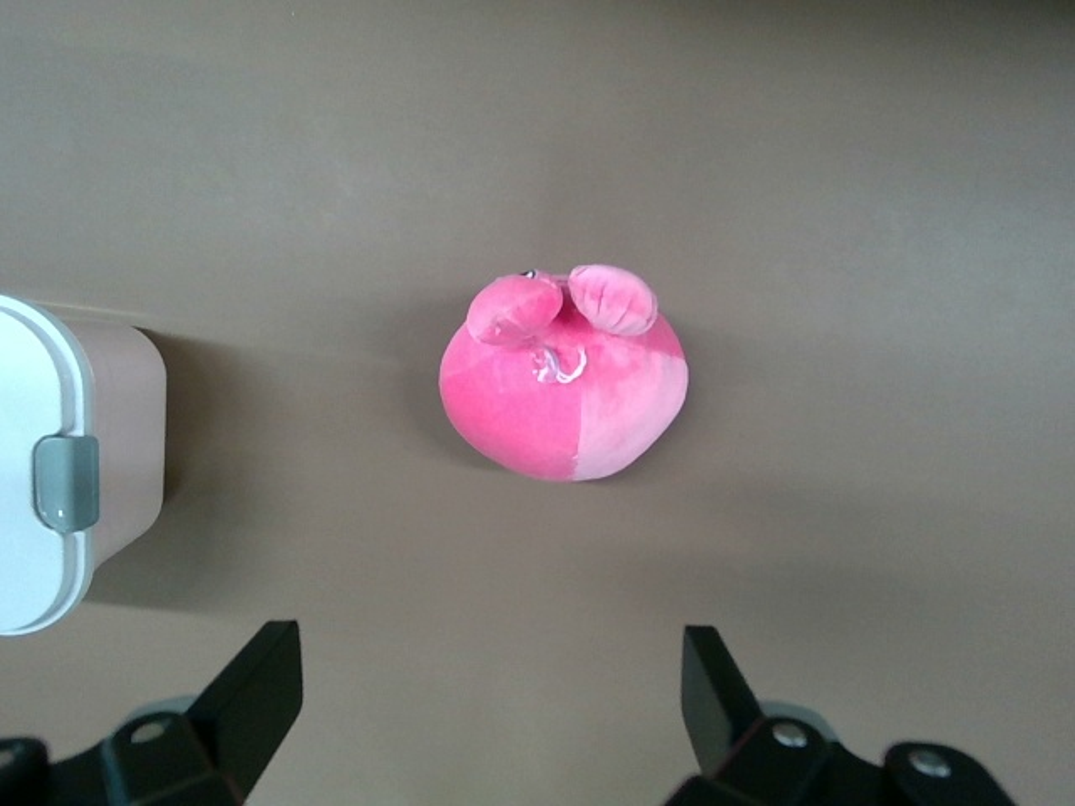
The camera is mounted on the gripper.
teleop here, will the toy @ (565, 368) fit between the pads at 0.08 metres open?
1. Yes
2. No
2
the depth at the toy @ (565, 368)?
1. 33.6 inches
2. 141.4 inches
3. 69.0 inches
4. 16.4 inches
4
